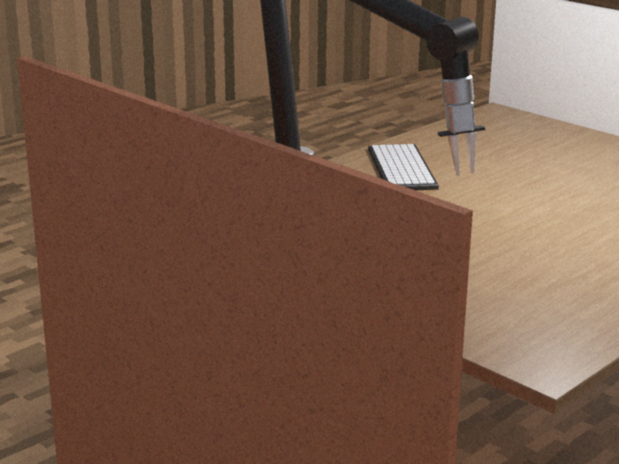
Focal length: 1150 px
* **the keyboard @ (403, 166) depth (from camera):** 2.9 m
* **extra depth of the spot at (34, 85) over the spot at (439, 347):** 0.6 m
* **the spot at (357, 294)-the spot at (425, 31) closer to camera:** The spot at (357, 294)
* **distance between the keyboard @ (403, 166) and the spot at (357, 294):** 1.2 m
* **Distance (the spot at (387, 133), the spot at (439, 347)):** 3.6 m
